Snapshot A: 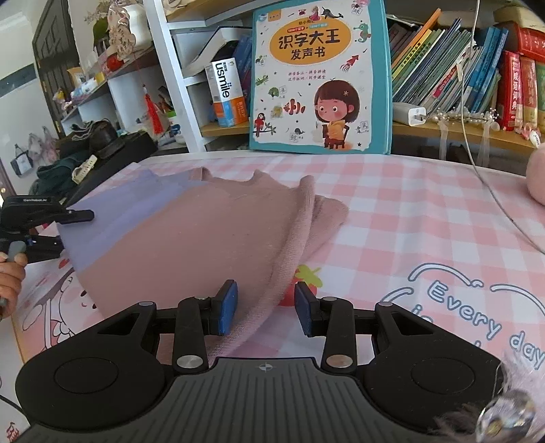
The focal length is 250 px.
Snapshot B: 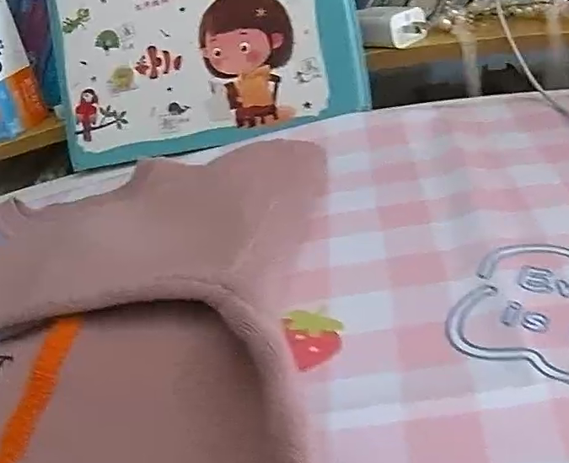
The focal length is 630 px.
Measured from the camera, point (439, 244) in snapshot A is 0.174 m away.
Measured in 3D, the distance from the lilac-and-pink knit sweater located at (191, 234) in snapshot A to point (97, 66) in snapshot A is 1.356 m.
